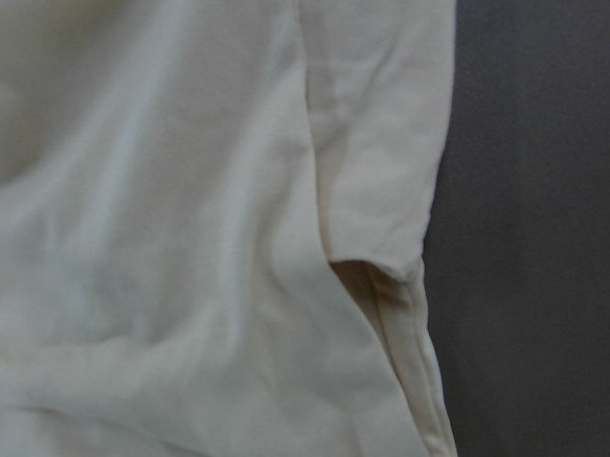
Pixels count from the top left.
What's the camera's distance to point [322, 104]? Reply in plain English.
15.4 cm or so.

Report the depth value at point [430, 302]. Reply in plain English.
Around 15.1 cm.

Kindly provide the distance between point [430, 302] and point [301, 39]. Reply in plain English.
Looks like 9.3 cm.

Depth estimate for point [605, 23], please. Reply in plain English.
Around 14.1 cm.

please estimate depth for point [314, 4]
Reply in plain English.
Somewhere near 15.4 cm.

